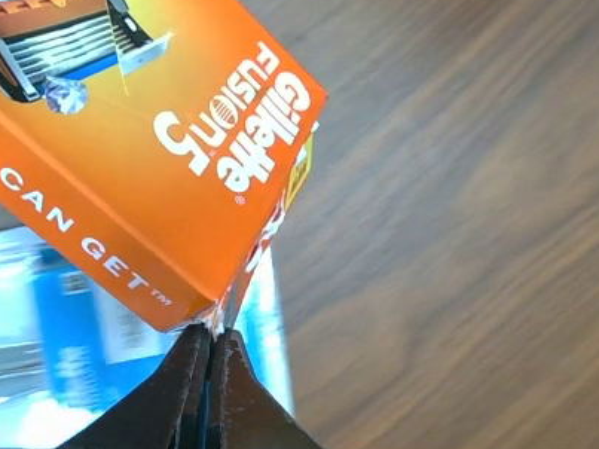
**Question:** Judging from the image, how far is the spot at (412,110) from the spot at (567,30) (centimetres)?
**Answer:** 7.4

**Question:** Find the depth of the spot at (430,85). [centimetres]
**Answer:** 22.8

**Question:** distance the spot at (430,85) and the spot at (257,421)
[centimetres]
**Answer:** 17.4

**Question:** How much distance separates the camera from the spot at (257,421) (centimetres)?
**Answer:** 8.5

**Question:** How far does the camera sit from the spot at (567,30) (centimetres)?
**Answer:** 24.3

**Question:** Depth of the spot at (546,55) from the viewer (centimetres)?
**Answer:** 24.1

**Question:** Distance, the spot at (567,24) to the spot at (372,309) (centimetres)?
**Answer:** 13.8

**Question:** Would you say the spot at (412,110) lies more than 10 centimetres from where the camera is? Answer yes or no.
**Answer:** Yes.

